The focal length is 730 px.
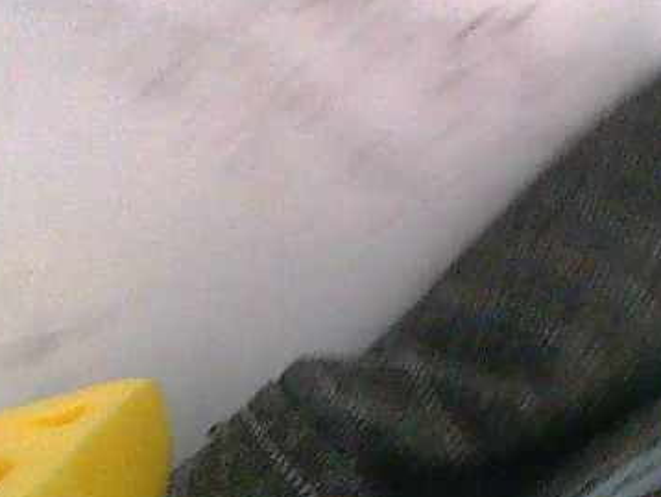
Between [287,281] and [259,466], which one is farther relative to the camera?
[287,281]

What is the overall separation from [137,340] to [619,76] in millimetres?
104

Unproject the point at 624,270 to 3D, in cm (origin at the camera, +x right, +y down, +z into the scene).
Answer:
(5.1, 0.4, 12.1)

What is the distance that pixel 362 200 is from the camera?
0.416ft

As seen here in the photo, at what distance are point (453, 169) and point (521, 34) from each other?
0.094 ft

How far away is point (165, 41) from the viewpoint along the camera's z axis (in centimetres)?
11.0

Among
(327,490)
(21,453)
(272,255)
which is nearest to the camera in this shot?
(21,453)

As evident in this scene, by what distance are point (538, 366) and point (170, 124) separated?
7.0cm

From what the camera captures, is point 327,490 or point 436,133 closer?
point 327,490

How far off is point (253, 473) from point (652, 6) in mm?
116

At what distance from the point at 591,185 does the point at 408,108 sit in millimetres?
36

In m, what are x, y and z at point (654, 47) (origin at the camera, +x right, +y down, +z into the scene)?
(0.067, -0.042, 0.141)

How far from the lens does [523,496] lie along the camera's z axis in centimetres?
11.3

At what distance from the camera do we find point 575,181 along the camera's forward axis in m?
0.13

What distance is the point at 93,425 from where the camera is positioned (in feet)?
0.27

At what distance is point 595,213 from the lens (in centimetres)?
12.4

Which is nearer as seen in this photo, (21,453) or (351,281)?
(21,453)

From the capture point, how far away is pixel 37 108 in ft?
0.35

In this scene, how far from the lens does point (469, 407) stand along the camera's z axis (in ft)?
0.37

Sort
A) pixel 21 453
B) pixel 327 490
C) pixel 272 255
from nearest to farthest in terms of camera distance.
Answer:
pixel 21 453
pixel 327 490
pixel 272 255

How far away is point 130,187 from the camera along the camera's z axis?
113 millimetres

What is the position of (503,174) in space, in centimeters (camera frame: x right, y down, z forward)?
(3.3, -1.4, 13.5)

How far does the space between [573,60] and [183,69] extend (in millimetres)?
74
